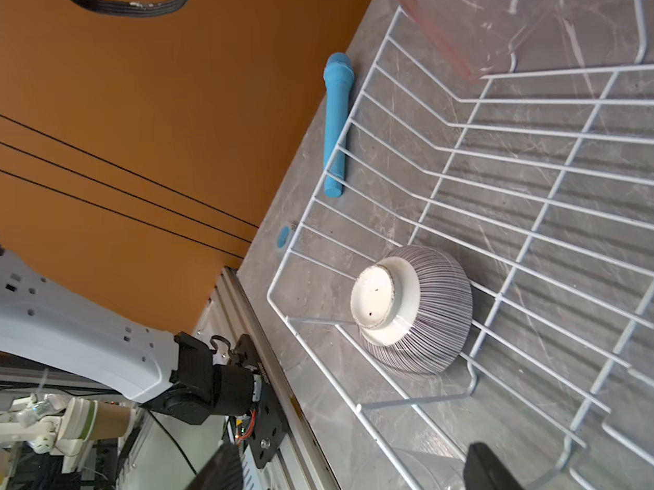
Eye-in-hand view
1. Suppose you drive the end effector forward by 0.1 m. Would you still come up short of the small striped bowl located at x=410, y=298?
Yep.
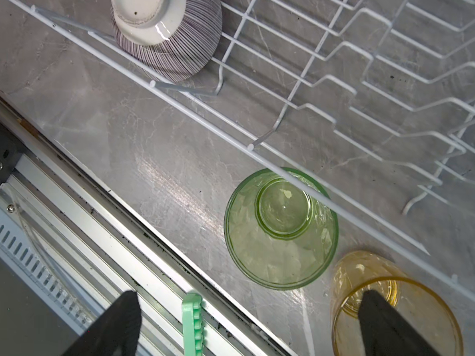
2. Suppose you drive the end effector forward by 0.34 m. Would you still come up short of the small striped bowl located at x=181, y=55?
Nope.
